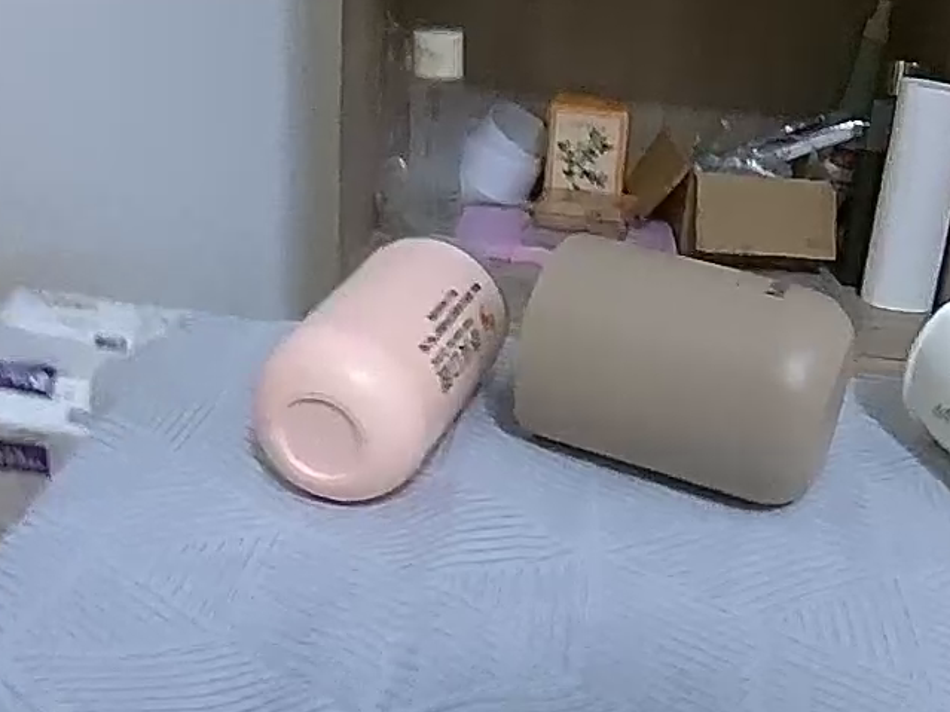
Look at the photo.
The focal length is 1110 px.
Prompt: Please say which way the tan cup at [684, 390] must be moved horizontally for it to be centred in this photo.
A. right
B. left
Response: B

Prompt: The pink cup at [379, 390] is the destination. Which way should the tan cup at [684, 390] be pushed: left or right?
A. right
B. left
Response: B

Prompt: Is the width of the pink cup at [379, 390] under 10 centimeters?
A. Yes
B. No
Response: A

